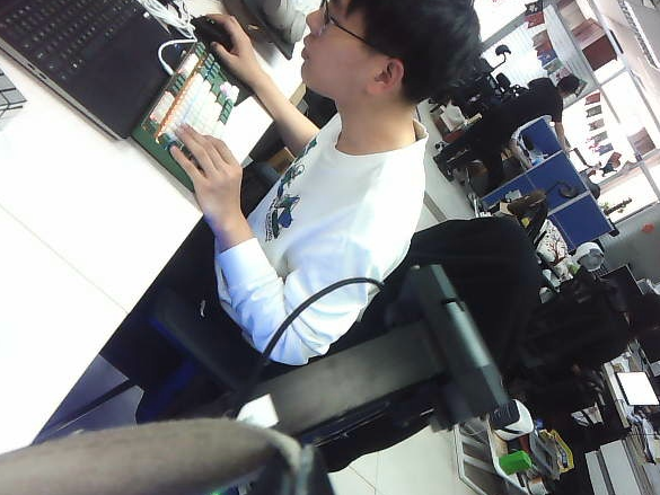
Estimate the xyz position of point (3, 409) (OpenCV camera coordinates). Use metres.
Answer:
(-0.295, 0.147, 0.475)

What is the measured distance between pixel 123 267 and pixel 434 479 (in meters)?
1.961

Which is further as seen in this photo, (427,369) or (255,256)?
(255,256)

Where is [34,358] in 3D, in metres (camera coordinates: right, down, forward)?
(-0.292, 0.110, 0.519)

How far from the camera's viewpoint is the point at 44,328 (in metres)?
0.541

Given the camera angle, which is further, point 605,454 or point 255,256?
point 605,454

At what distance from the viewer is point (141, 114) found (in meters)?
0.811

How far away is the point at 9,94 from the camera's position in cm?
57.9

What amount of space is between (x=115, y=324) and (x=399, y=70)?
20.05 inches

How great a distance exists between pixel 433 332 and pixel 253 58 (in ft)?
3.209

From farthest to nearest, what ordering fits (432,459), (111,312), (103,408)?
1. (432,459)
2. (103,408)
3. (111,312)

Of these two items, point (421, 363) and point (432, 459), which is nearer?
point (421, 363)

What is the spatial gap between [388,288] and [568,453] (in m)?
1.989

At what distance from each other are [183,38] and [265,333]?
0.592 m

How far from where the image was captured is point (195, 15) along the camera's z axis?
117.4cm

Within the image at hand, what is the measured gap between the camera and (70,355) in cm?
54.9

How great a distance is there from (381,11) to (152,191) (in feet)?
1.359

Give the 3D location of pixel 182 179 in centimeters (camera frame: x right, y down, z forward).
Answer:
(-23.4, -10.7, 82.3)

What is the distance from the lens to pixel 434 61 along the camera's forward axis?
0.718 metres

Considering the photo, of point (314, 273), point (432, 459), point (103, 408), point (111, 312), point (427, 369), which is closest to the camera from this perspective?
point (427, 369)

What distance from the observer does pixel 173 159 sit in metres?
0.814

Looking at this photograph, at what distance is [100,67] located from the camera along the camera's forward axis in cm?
78.8

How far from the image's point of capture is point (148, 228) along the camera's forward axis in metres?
0.726
